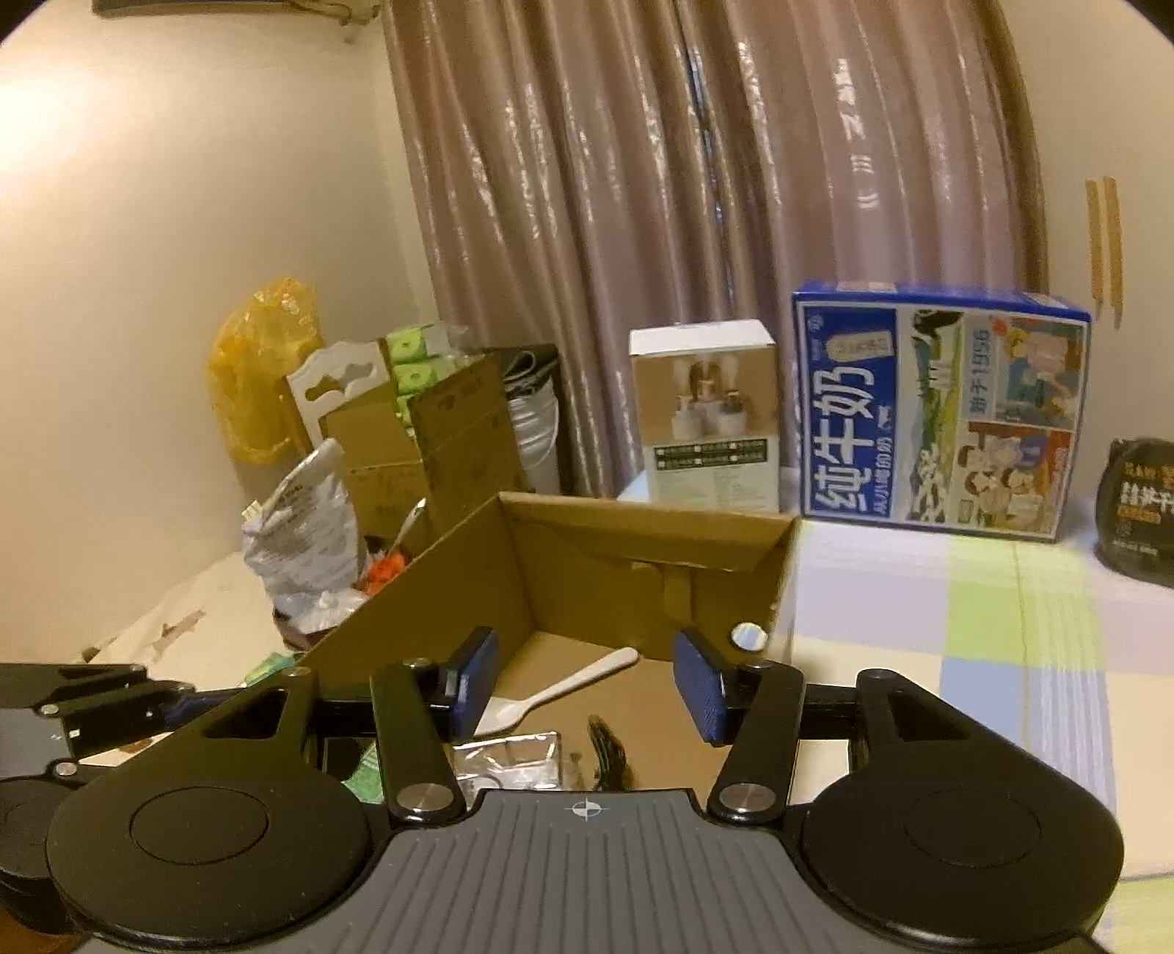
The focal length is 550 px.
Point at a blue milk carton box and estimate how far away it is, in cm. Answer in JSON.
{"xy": [939, 402], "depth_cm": 39.9}
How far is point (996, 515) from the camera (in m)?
0.413
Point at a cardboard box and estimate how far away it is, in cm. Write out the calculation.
Pixel: (706, 382)
Edge pixels: (639, 419), (777, 415)
Span in pixels = √((777 - 639)² + (419 - 415)²) = 138 px
Actual span ≈ 13.0 cm
Depth = focal length · actual span / span in pixels = 550 · 13.0 / 138 = 51.8 cm
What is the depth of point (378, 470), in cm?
108.6
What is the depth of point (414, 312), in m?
1.850
